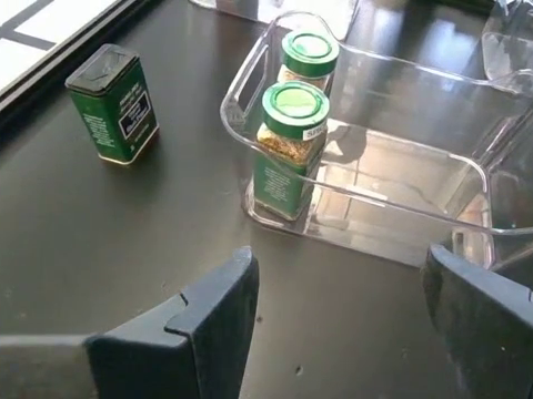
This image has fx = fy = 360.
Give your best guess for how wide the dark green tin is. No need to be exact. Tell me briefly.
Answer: 6 cm
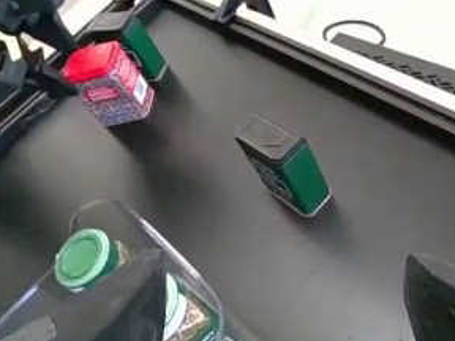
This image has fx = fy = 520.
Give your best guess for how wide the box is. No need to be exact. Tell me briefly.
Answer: 10 cm
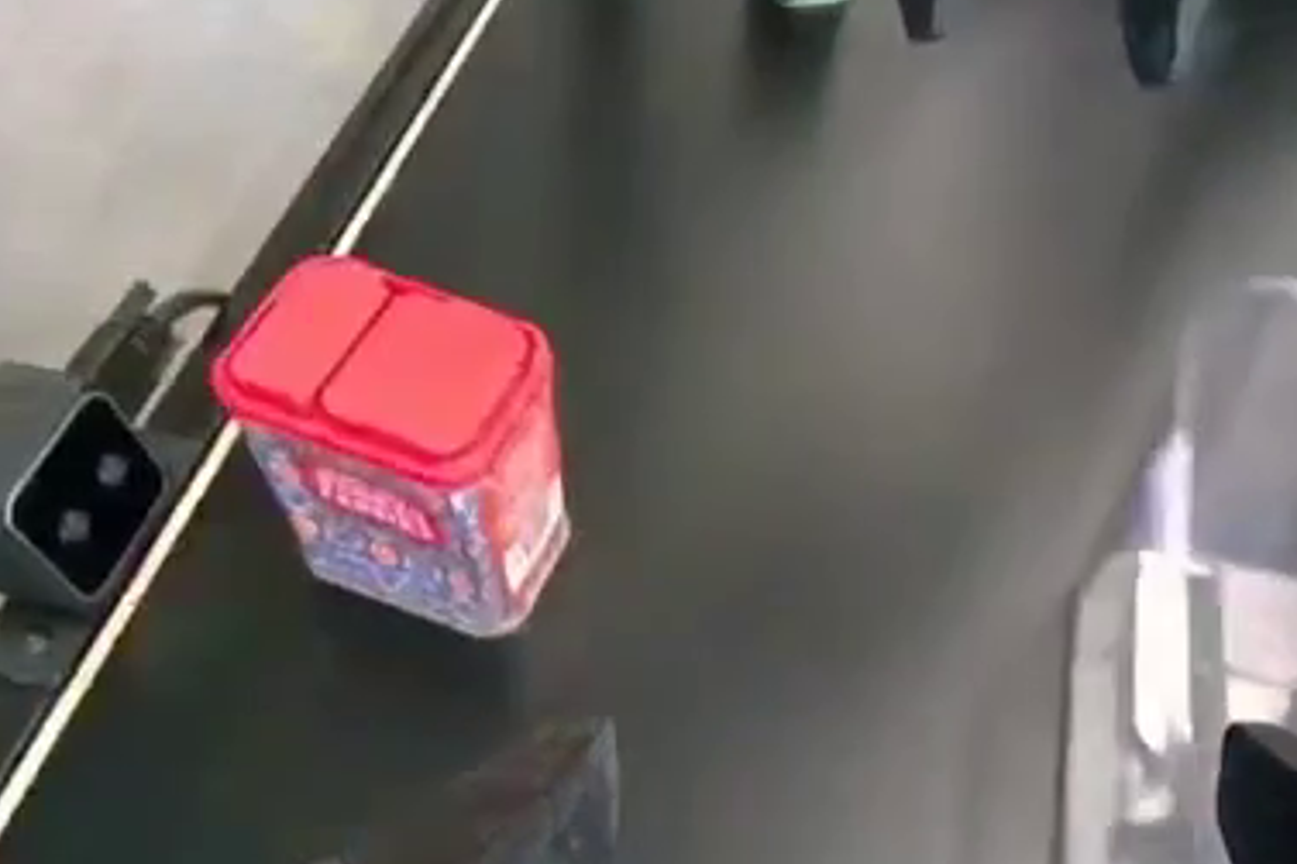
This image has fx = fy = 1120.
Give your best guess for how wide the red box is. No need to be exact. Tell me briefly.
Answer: 9 cm
